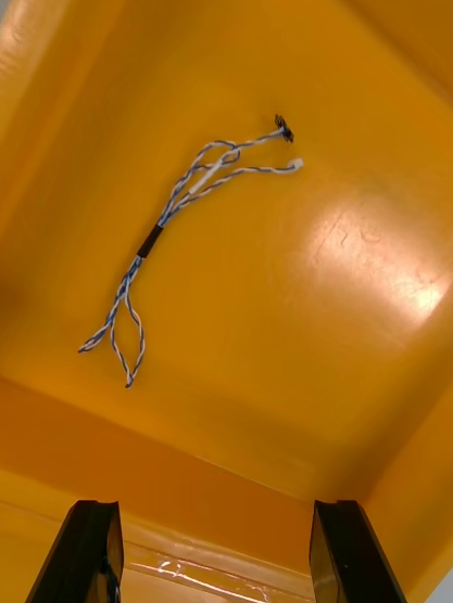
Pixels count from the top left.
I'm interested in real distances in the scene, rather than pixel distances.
distance from the spot at pixel (382, 242) to the spot at pixel (75, 259):
0.18 metres
distance from camera to the spot at pixel (222, 225):
0.24 metres
the spot at pixel (382, 242) distance to camera:
0.26 metres
distance camera to the spot at pixel (103, 326):
0.23 metres
spatial distance the spot at pixel (103, 326) to the spot at pixel (197, 513):
0.12 metres
the spot at pixel (197, 513) range from camera:
0.23 metres
